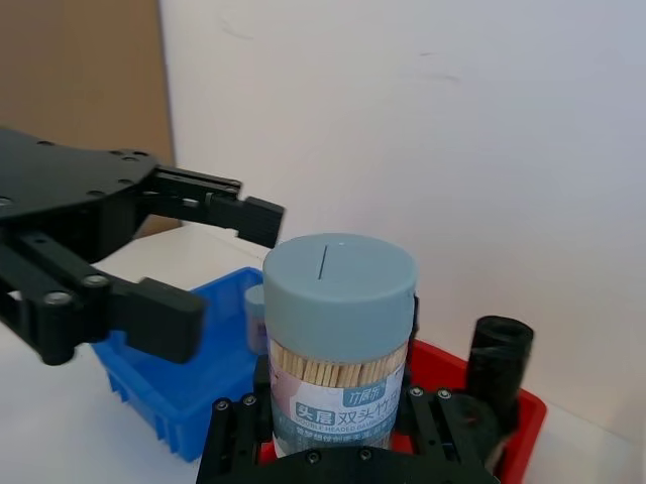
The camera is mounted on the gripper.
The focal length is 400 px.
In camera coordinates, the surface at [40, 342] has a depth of 94 millimetres.
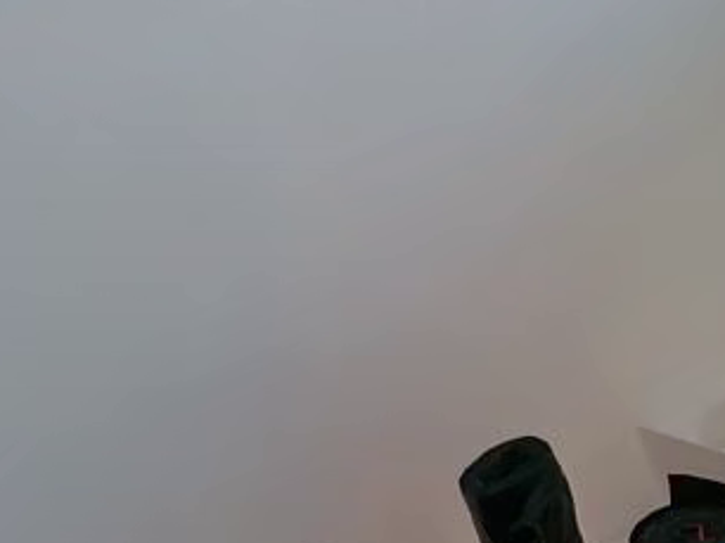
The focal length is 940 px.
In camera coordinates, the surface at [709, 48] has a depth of 604 millimetres.
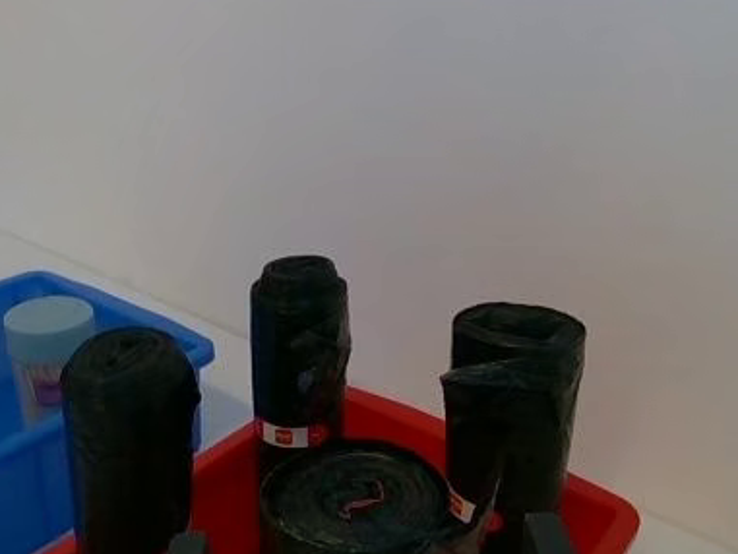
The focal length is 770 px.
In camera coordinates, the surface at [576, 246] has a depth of 416 millimetres.
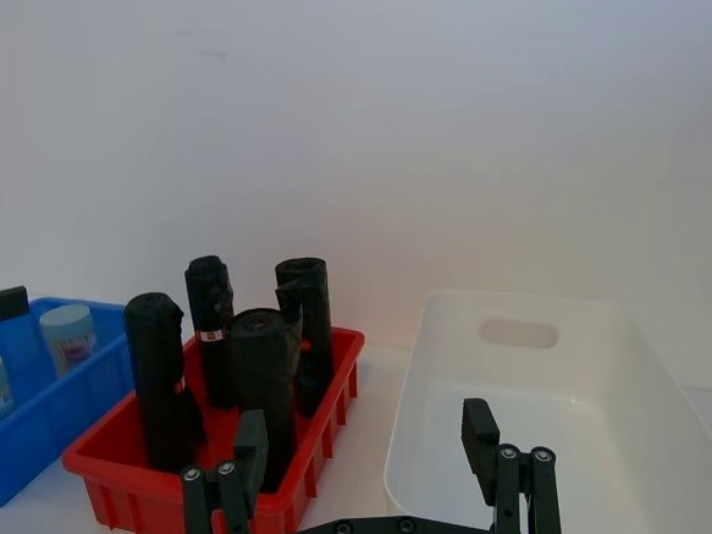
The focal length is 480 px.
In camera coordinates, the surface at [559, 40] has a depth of 454 millimetres.
